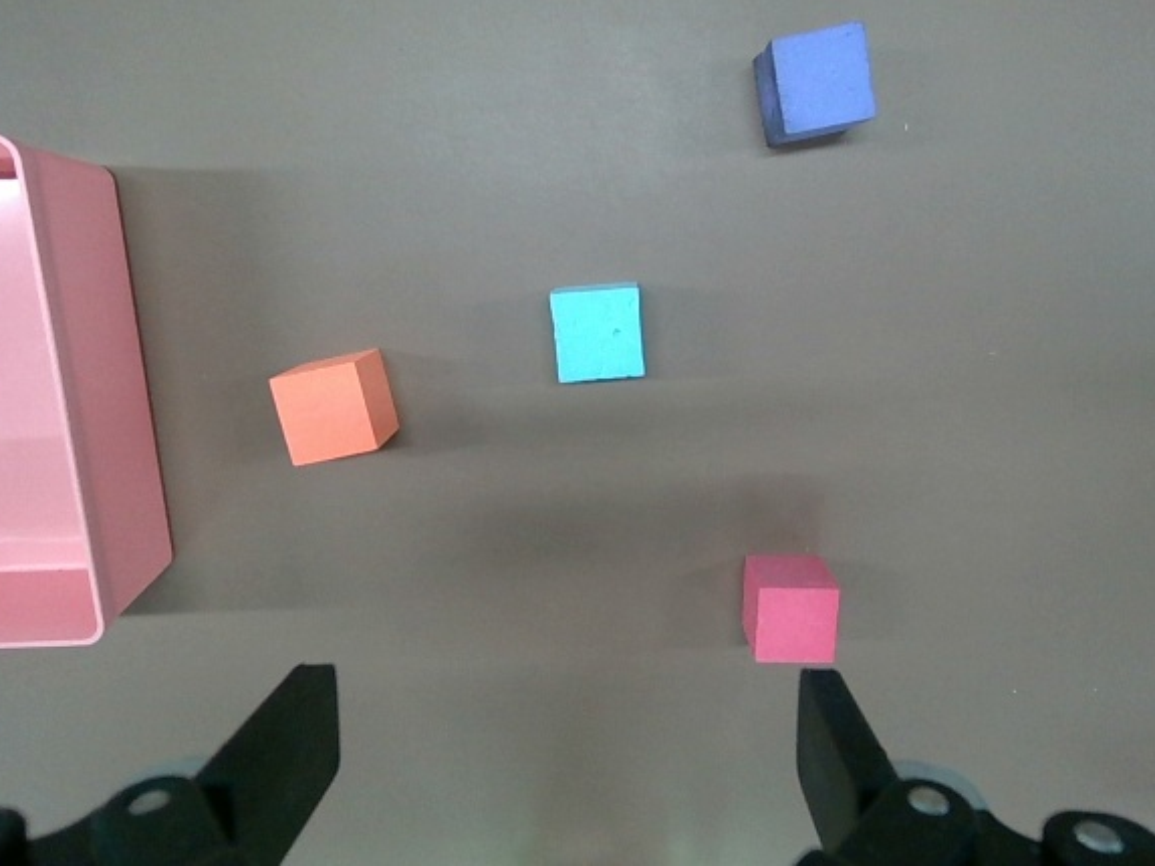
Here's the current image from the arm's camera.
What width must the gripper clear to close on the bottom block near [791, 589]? A gripper closing on the bottom block near [791, 589] needs an opening of about 66 mm.
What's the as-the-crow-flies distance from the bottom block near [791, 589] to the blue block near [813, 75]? The distance separating the bottom block near [791, 589] and the blue block near [813, 75] is roughly 345 mm.
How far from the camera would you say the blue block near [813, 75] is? The blue block near [813, 75] has a depth from the camera of 483 mm.
